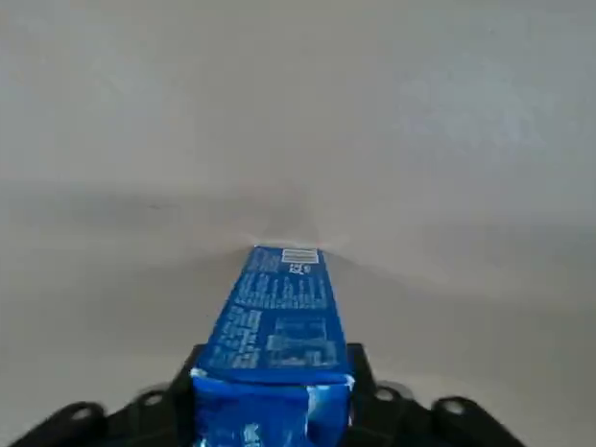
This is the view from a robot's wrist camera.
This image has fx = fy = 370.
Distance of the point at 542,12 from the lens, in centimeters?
25.2 centimeters
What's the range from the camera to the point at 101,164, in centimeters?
27.9 centimeters
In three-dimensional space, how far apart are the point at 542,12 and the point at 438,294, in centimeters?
21.2 centimeters
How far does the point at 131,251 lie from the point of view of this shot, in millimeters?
290 millimeters
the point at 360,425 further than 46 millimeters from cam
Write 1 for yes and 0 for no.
1
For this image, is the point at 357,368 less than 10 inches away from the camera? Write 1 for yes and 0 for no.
1
